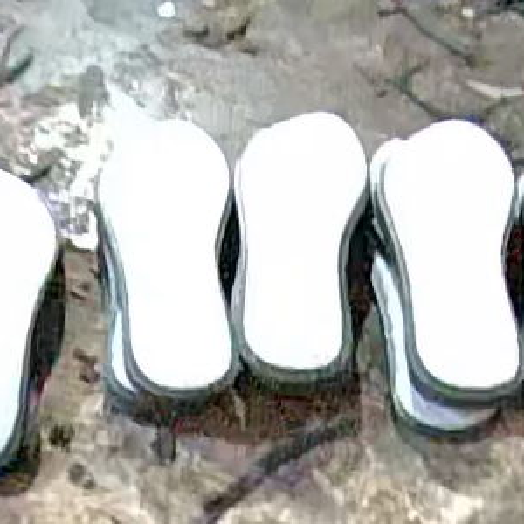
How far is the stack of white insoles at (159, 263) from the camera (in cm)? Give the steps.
Endpoints: (162, 120), (177, 404)
Actual size ≈ 19.4 cm
Apparent size = √((177 − 162)² + (404 − 120)²) = 284 px
Focal length ≈ 990 px
Distance from the camera = focal length × actual size / apparent size = 990 × 19.4 / 284 = 67.6 cm
